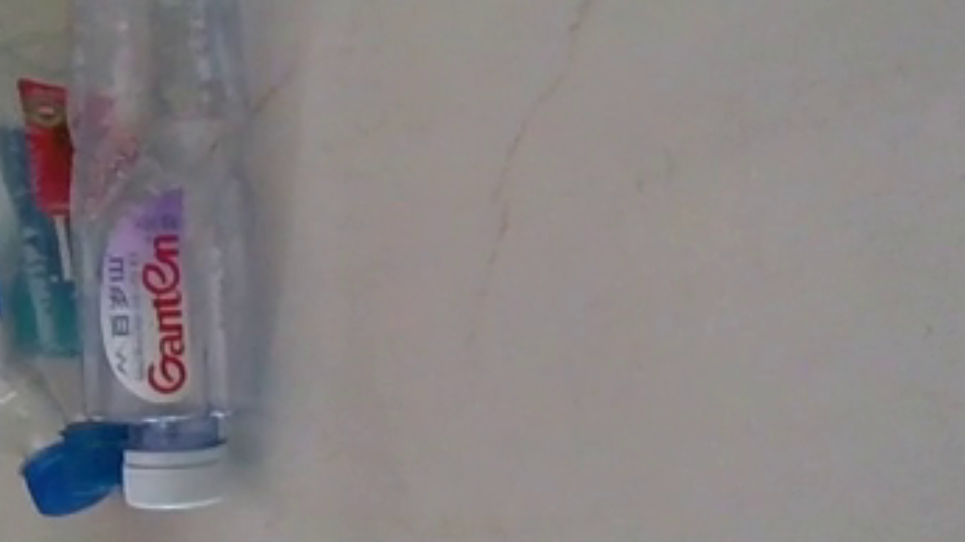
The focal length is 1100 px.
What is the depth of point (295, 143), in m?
0.35
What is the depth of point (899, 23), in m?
0.21
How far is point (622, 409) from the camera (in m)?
0.26
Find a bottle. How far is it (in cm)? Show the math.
Position in the image: (158, 110)
Edge pixels: (73, 211), (246, 207)
Span in the image = √((246 − 73)² + (211 − 207)²) = 173 px
Real span ≈ 5.3 cm
Distance from the camera = focal length × real span / span in the image = 1100 × 5.3 / 173 = 33.7 cm
